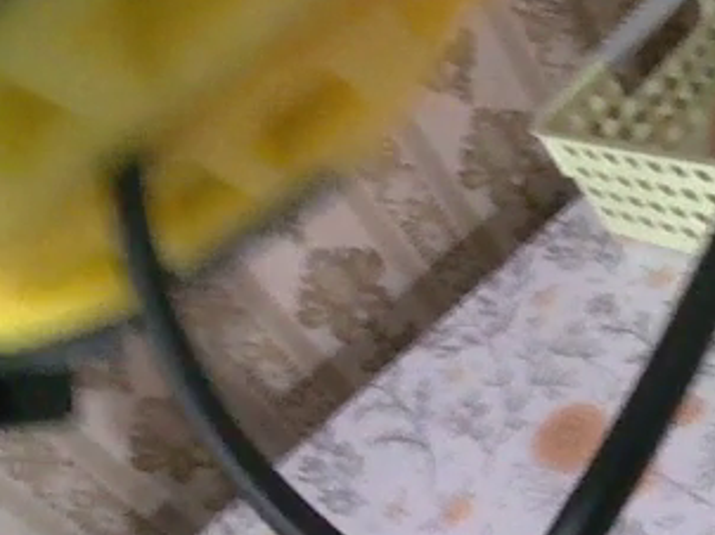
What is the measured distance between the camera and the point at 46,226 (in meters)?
0.068

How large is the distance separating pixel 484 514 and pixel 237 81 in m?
0.399

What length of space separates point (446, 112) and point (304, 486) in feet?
0.829

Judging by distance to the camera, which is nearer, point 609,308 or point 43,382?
point 43,382

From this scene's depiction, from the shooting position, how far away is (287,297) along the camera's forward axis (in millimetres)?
602

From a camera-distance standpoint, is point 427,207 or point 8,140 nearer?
point 8,140

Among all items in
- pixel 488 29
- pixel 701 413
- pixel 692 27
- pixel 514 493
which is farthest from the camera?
pixel 488 29

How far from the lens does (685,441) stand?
39.8 centimetres

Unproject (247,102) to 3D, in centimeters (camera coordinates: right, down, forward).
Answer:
(-0.8, -1.1, 6.8)

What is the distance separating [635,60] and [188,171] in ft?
1.610

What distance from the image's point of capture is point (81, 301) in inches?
3.10

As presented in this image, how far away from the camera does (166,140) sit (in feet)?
0.220

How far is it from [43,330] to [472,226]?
56.8 centimetres

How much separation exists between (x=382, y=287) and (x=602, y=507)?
0.565 metres

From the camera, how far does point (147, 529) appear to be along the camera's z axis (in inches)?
24.27

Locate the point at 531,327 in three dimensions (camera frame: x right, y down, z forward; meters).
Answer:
(0.098, 0.034, 0.512)

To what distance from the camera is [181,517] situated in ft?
2.045

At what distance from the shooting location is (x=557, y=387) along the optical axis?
0.467m

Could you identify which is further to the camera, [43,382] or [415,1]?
[43,382]

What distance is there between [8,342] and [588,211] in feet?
1.660

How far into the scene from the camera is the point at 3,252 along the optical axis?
67 millimetres

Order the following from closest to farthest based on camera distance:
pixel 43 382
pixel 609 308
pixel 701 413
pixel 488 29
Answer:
pixel 43 382
pixel 701 413
pixel 609 308
pixel 488 29

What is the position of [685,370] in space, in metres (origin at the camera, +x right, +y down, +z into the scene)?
(0.024, 0.007, 0.064)
